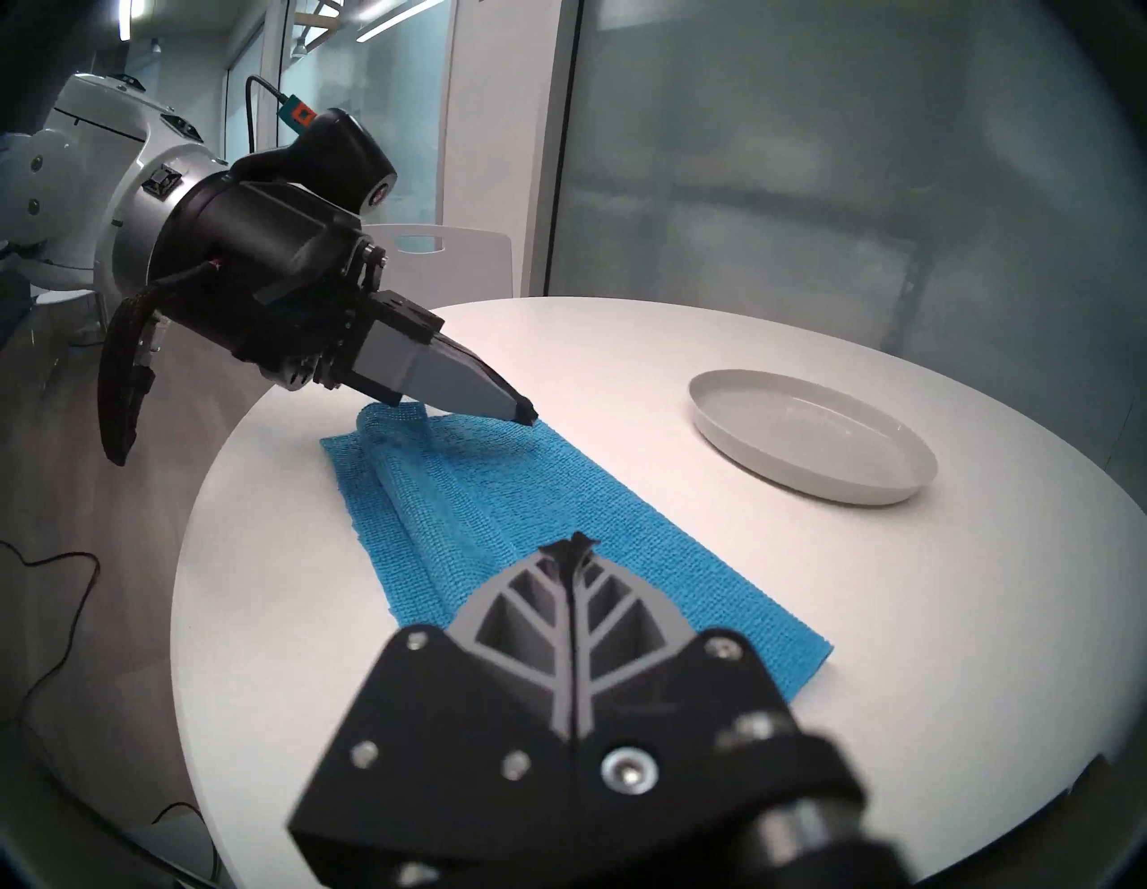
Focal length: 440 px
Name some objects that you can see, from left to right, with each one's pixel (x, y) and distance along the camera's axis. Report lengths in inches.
blue cloth: [439, 507]; 7.2 in
white chair: [470, 265]; 41.2 in
gray plate: [804, 436]; 12.8 in

